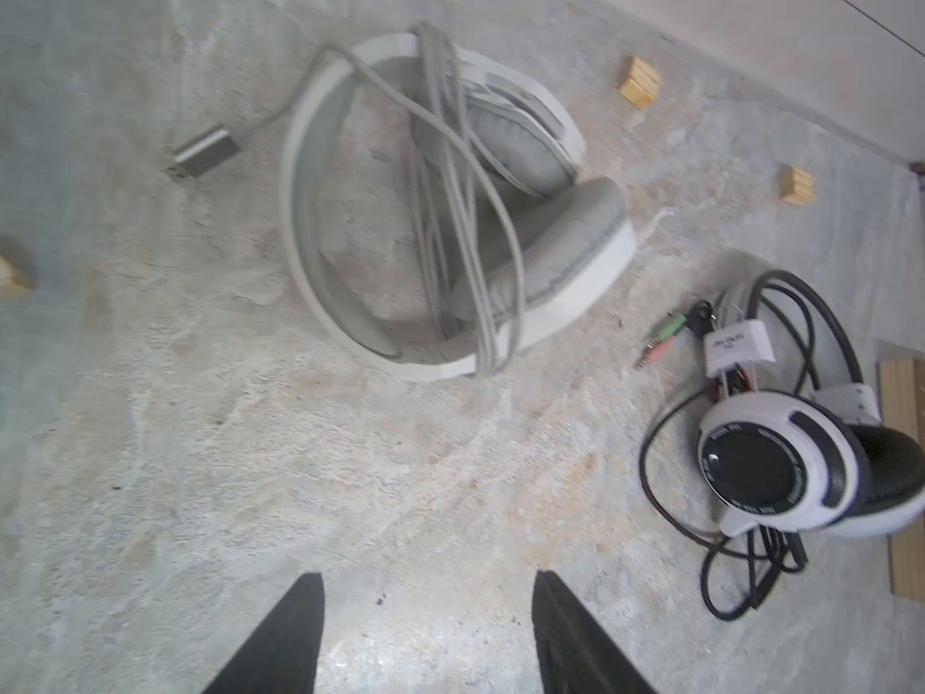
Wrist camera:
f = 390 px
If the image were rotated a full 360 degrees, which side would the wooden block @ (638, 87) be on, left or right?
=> right
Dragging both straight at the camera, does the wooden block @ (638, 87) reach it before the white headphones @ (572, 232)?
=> no
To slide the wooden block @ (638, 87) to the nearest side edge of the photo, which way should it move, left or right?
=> right
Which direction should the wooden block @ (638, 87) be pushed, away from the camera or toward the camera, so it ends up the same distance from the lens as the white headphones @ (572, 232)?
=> toward the camera
